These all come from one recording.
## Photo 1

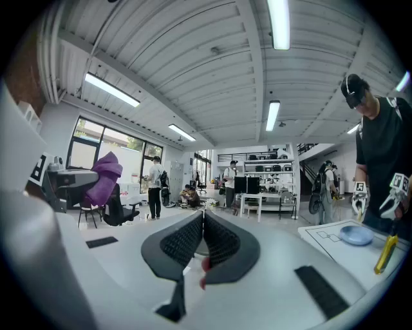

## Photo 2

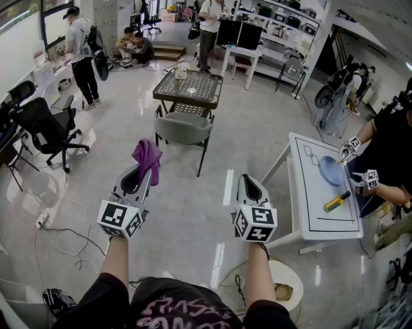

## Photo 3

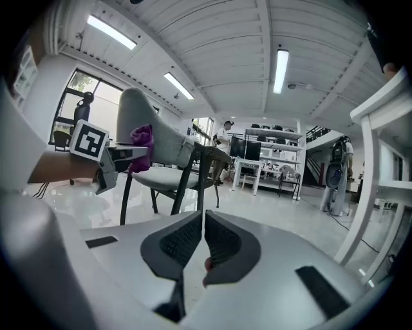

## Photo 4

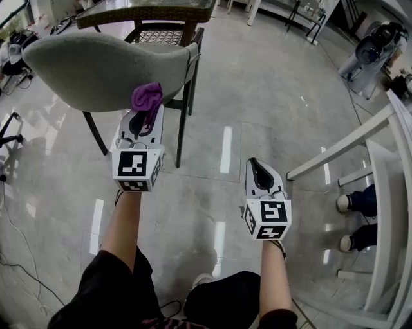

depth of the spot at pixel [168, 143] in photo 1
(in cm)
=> 440 cm
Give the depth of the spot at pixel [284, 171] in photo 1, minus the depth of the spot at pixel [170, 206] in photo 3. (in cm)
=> 187 cm
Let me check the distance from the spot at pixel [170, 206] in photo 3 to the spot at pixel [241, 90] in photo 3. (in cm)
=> 345 cm
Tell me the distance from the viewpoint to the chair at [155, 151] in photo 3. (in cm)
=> 30 cm
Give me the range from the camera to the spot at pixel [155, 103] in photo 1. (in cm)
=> 204 cm
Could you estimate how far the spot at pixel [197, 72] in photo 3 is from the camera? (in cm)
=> 205 cm
